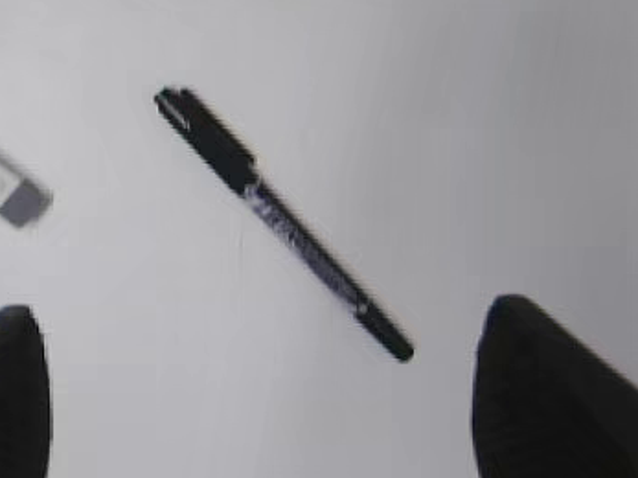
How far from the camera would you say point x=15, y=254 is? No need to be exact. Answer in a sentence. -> Its depth is about 336 millimeters.
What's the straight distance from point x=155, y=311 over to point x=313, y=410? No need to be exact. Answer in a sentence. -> The distance is about 73 millimeters.
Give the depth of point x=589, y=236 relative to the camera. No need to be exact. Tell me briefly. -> Close to 351 millimeters.
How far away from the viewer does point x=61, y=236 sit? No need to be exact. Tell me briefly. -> Roughly 336 millimeters.
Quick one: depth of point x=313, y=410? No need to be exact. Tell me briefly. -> Looks like 358 millimeters.
